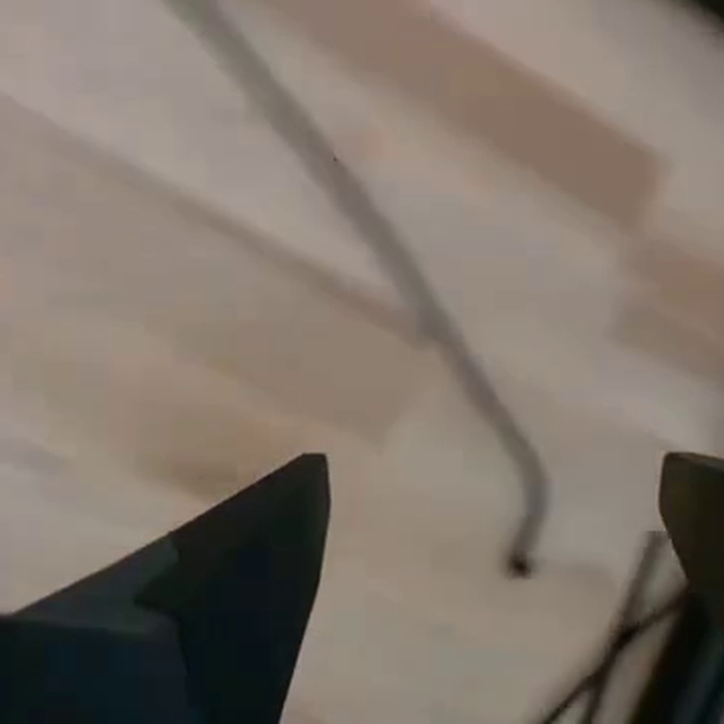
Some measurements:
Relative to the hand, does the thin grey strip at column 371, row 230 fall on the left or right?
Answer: Going by the photo, left.
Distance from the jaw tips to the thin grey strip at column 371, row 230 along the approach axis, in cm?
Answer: Something like 11.0 centimeters.
